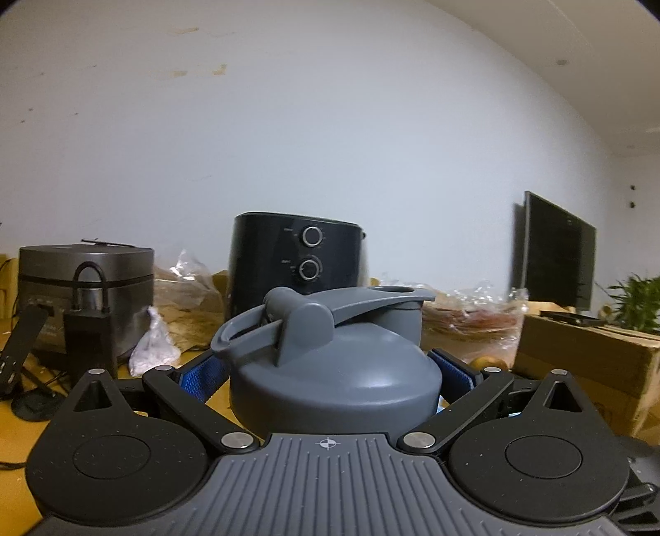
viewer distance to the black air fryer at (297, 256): 513 mm
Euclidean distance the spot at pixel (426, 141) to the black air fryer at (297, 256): 897 mm
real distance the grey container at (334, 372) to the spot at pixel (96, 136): 1095 mm
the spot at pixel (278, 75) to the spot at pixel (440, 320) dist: 940 mm
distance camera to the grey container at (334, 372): 94 mm
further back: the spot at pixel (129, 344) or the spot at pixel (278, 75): the spot at pixel (278, 75)
